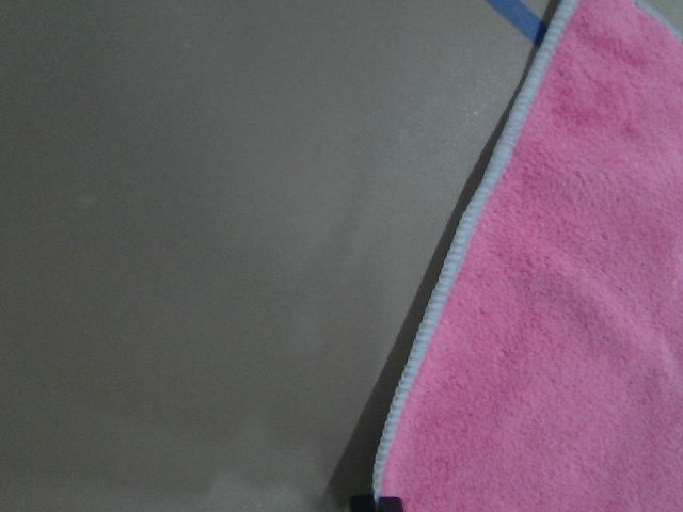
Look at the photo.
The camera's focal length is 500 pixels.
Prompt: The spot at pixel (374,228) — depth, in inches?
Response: 6.7 inches

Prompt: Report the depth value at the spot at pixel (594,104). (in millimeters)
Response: 199 millimeters

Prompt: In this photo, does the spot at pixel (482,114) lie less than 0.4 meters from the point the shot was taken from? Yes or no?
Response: yes

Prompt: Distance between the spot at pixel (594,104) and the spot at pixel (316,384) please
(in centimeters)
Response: 15.6 centimeters

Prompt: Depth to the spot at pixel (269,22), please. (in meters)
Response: 0.159 meters

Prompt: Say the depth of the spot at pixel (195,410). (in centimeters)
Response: 15.3 centimeters

